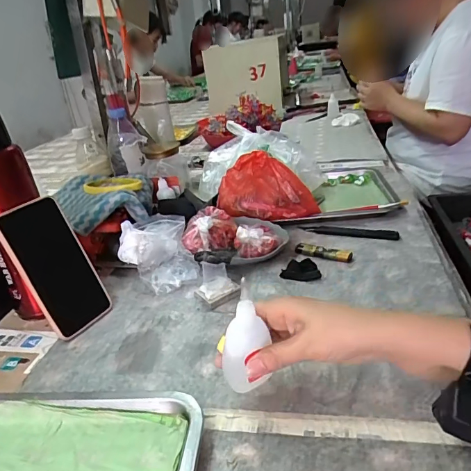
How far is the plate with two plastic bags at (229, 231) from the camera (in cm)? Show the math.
Edges: (187, 224), (281, 250)
Physical size ~ 15.0 cm
Size in the image = sqrt((281 - 187)**2 + (250 - 224)**2) = 98 px
Focal length ~ 400 px
Depth = focal length * physical size / size in the image = 400 * 15.0 / 98 = 61.2 cm
